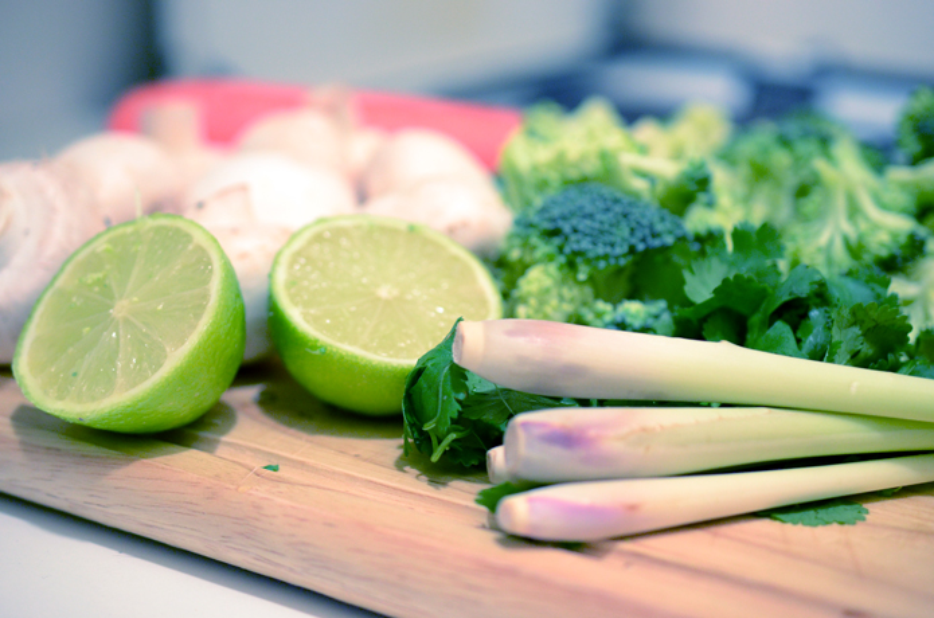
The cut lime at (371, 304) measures 1.8 in across.
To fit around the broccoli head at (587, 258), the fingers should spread 1.7 in.
